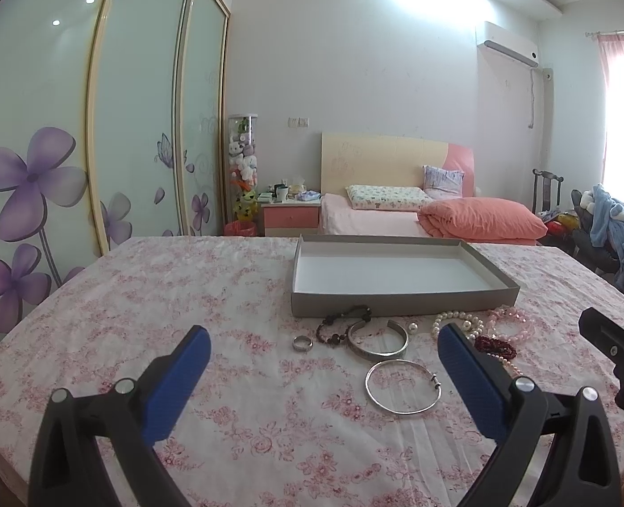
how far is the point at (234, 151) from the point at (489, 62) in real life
About 2.73 m

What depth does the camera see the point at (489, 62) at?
About 1.87 m

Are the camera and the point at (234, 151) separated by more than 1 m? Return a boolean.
True

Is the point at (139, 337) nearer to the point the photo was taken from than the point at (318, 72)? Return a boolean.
True

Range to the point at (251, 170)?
About 2.17 m

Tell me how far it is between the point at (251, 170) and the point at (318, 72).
About 1.05 m

